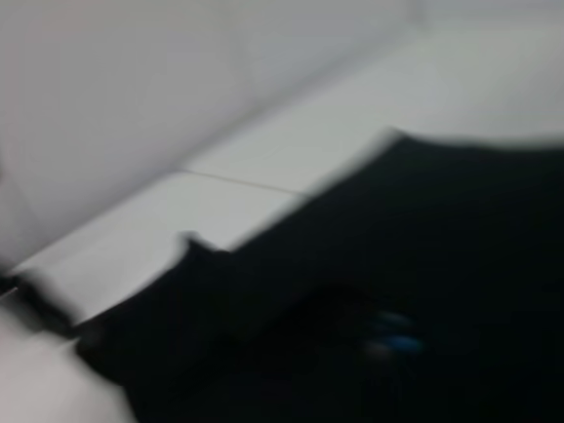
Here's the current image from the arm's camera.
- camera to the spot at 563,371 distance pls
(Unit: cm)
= 33.2
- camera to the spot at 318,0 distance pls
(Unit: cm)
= 109.6
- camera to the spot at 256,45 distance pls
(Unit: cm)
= 103.3
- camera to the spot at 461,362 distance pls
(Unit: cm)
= 36.5
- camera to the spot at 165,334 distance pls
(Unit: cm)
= 50.8
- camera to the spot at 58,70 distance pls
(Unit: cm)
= 83.5
